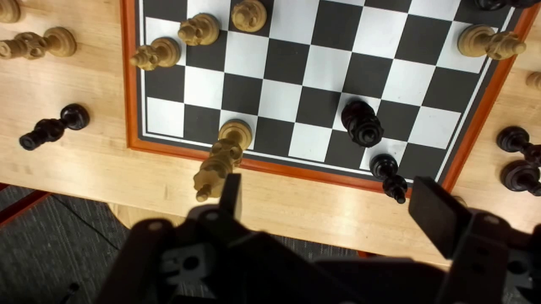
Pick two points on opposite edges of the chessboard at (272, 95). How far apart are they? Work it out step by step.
Actual span: about 38.2 cm
Edges: (126, 95), (496, 95)
Span in the image = 496 - 126 = 370 px
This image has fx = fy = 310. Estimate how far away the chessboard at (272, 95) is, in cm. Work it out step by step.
Depth = focal length * actual span / span in the image = 310 * 38.2 / 370 = 32.0 cm
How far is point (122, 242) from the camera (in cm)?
166.1
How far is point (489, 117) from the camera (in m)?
0.33
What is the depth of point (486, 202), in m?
0.37
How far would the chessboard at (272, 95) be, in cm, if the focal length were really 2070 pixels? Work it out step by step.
Depth = focal length * actual span / span in the image = 2070 * 38.2 / 370 = 213.7 cm
